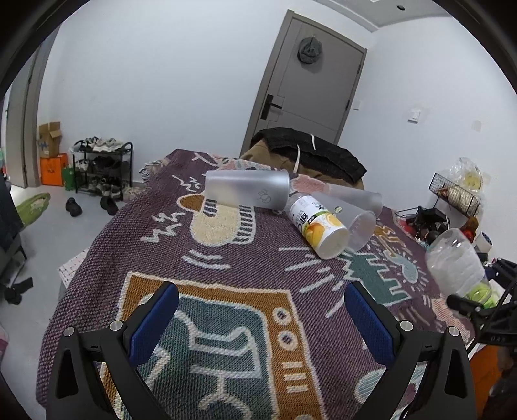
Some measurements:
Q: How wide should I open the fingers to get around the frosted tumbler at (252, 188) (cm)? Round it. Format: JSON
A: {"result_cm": 7}
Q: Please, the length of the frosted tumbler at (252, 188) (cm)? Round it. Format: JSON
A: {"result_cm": 15}
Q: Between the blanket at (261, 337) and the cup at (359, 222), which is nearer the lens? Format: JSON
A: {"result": "blanket"}
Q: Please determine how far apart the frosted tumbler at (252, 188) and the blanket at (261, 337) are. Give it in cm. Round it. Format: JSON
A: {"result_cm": 26}
